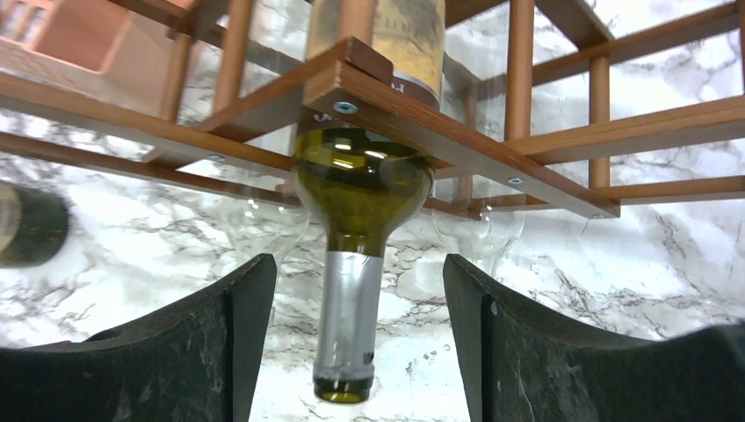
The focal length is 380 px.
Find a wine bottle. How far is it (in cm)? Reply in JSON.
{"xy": [34, 220], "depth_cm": 31.7}
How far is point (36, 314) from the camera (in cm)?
34.1
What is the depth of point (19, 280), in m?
0.348
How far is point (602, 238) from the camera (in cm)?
33.2
